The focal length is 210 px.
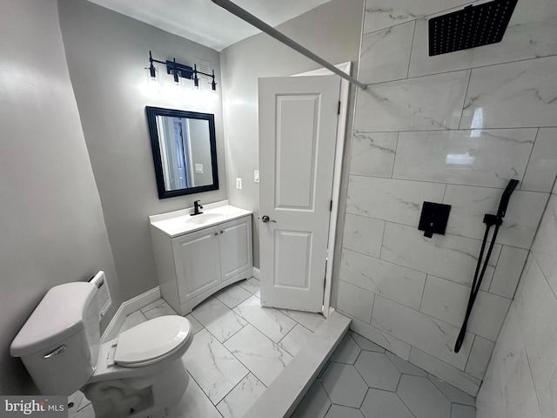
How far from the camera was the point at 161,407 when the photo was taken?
1184mm

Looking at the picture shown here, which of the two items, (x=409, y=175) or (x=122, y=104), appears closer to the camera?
(x=409, y=175)

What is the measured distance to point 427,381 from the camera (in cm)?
130

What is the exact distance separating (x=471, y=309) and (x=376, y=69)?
56.4 inches

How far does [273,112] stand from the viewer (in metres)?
1.60

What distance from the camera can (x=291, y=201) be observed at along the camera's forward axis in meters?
1.74

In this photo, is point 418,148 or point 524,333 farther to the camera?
point 418,148

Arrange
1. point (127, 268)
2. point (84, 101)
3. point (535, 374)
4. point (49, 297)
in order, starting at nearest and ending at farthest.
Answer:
point (535, 374)
point (49, 297)
point (84, 101)
point (127, 268)

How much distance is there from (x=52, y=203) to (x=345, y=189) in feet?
5.86

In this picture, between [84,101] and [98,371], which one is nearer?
[98,371]

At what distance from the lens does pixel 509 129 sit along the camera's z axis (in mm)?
942

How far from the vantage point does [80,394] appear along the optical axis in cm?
131

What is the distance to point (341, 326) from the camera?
5.28ft

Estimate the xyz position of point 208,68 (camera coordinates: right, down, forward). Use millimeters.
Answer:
(-698, -1401, 2111)

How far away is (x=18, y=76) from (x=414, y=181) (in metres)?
2.08

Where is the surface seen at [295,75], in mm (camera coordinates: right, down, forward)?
(140, -1099, 1742)

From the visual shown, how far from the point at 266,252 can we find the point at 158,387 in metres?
1.10

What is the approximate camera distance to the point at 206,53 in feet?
6.82

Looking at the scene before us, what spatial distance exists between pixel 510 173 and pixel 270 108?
55.9 inches

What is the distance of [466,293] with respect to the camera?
1151 mm

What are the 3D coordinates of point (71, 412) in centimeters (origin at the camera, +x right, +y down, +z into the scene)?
(-119, 117, 122)

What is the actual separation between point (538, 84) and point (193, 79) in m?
2.29

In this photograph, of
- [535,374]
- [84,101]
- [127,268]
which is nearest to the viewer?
[535,374]
